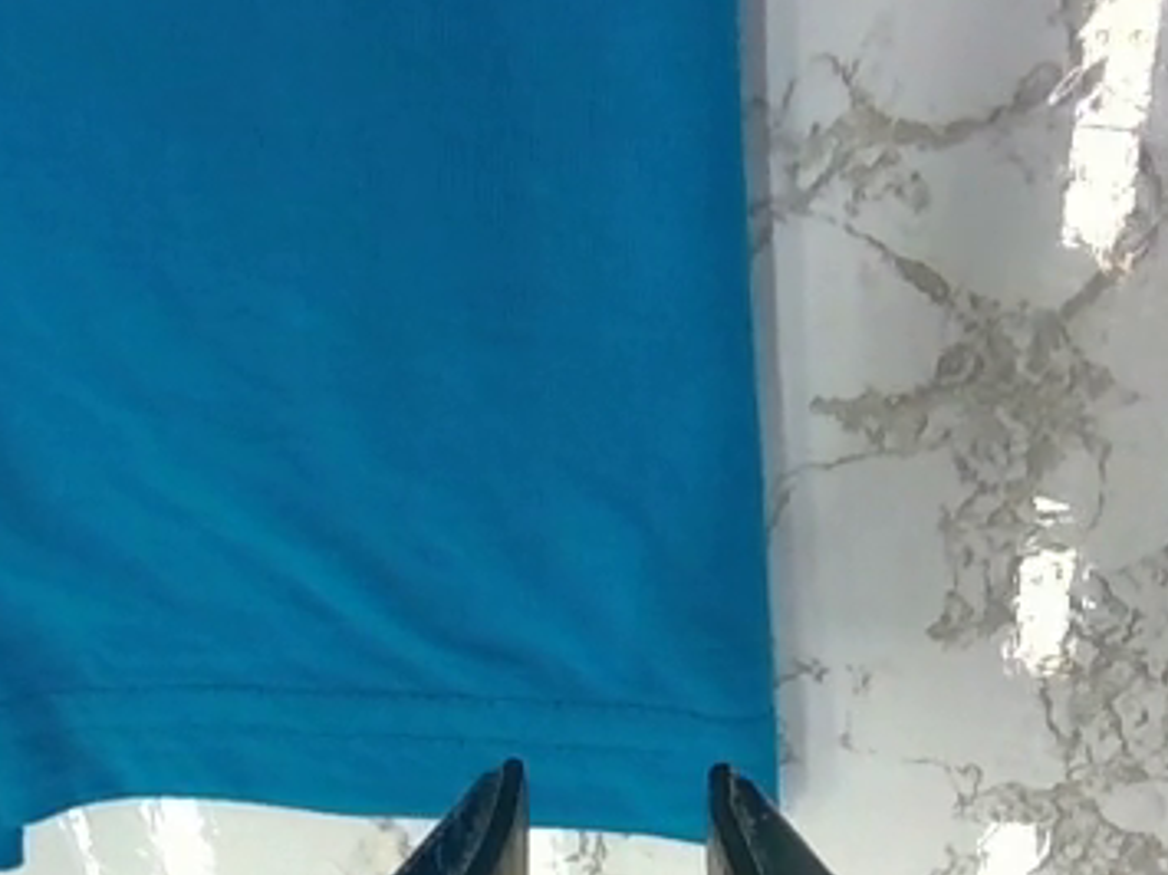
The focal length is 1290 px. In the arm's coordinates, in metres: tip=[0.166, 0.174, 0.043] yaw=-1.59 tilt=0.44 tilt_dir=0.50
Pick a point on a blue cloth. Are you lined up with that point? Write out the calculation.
Blue cloth: pixel (169, 324)
Where the gripper would land: (667, 665)
Gap right in the image: about -0.066 m
Gap up in the image: about 0.045 m
Image right, in the arm's axes = (cos(yaw), sin(yaw)) = (cos(-1.59), sin(-1.59)) = (-0.019, -1.000)
Image up, in the arm's axes = (-sin(yaw), cos(yaw)) = (1.000, -0.019)
Move = gap right * image right + gap up * image up = -0.066 * (-0.019, -1.000) + 0.045 * (1.000, -0.019) = (0.046, 0.065) m
New position = tip + move = (0.166, 0.174) + (0.046, 0.065) = (0.212, 0.239) m
Length of the move = sqrt(0.046^2 + 0.065^2) = 0.080 m
Lined up (within 0.02 m)? 0.080 >= 0.02, so no
